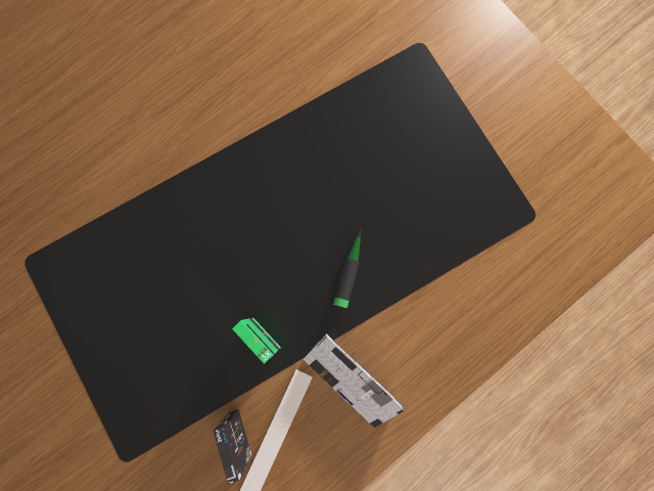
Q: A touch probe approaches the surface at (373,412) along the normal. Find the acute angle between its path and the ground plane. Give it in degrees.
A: roughly 42 degrees
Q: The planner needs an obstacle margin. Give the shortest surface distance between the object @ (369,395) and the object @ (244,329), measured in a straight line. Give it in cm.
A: roughly 3.2 centimeters
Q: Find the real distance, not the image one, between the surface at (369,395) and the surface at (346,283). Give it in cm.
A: roughly 13.8 centimeters
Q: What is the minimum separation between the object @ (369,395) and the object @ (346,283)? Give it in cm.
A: roughly 3.9 centimeters
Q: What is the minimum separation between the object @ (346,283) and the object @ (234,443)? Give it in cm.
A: roughly 17.9 centimeters
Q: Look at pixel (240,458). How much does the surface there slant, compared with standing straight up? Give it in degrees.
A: roughly 0 degrees
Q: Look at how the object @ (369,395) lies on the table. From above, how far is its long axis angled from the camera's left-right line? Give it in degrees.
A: roughly 43 degrees
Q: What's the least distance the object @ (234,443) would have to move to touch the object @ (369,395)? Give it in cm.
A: roughly 10.2 centimeters
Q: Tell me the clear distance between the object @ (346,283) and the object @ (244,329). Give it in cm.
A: roughly 8.8 centimeters
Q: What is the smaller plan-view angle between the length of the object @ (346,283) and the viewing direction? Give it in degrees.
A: roughly 13 degrees
